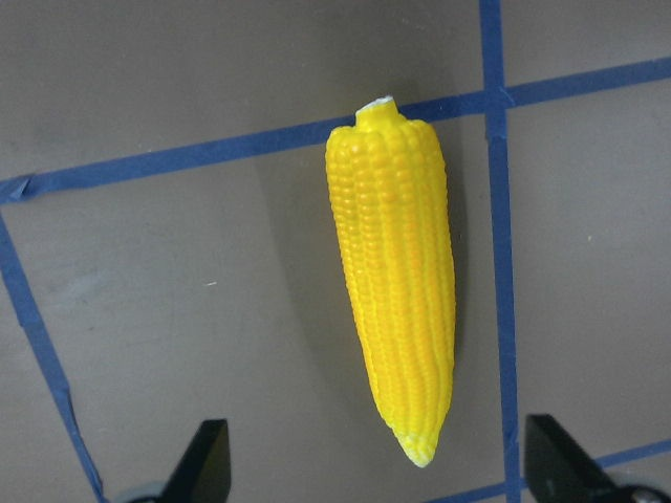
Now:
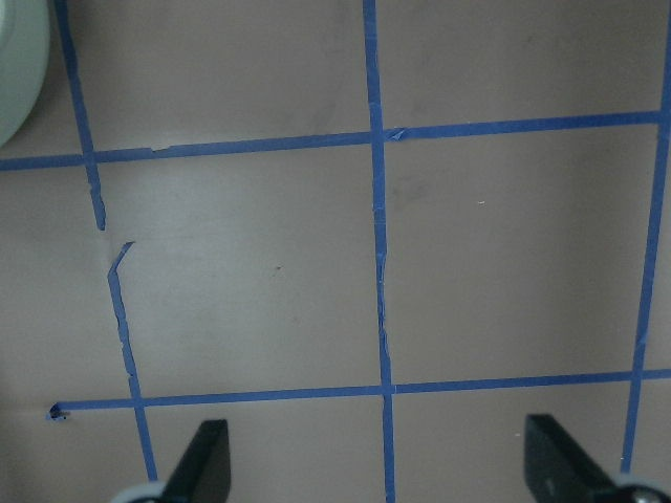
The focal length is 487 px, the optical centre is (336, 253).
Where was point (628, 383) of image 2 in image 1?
[506, 499]
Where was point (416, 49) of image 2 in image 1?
[2, 23]
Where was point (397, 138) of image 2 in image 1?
[19, 197]
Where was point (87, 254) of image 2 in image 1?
out of view
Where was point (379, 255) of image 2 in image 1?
[57, 393]
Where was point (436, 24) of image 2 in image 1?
out of view
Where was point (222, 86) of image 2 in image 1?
out of view
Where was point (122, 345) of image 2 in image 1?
out of view
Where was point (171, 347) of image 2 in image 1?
out of view
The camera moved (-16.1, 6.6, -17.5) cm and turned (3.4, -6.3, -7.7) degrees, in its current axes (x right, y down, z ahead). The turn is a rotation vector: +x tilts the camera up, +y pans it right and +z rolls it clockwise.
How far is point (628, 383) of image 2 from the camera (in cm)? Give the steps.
Match in image 1: (506, 499)
Lens distortion: small
Corrected for the turn = (506, 499) rotated by (-3.4, 6.3, 7.7) degrees = (536, 574)
Parallax in y = 574 - 383 = 191 px
Pixels from centre = 574 - 253 = 321 px
Depth = (focal length * move down - pixels from centre * move ahead) / parallax = (487 * 6.6 - 321 * (-17.5)) / 191 = (3214.2 - (-5617.5)) / 191 = 8831.7 / 191 = 46.2 cm
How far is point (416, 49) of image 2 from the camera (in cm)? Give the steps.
Match in image 1: (2, 23)
Lens distortion: small
Corrected for the turn = (2, 23) rotated by (-3.4, 6.3, 7.7) degrees = (111, 35)
Parallax in x = 111 - 416 = -305 px
Pixels from centre = 111 - 336 = -225 px
Depth = (focal length * move right - pixels from centre * move ahead) / parallax = (487 * (-16.1) - (-225) * (-17.5)) / (-305) = (-7840.7 - 3937.5) / (-305) = -11778.2 / (-305) = 38.6 cm
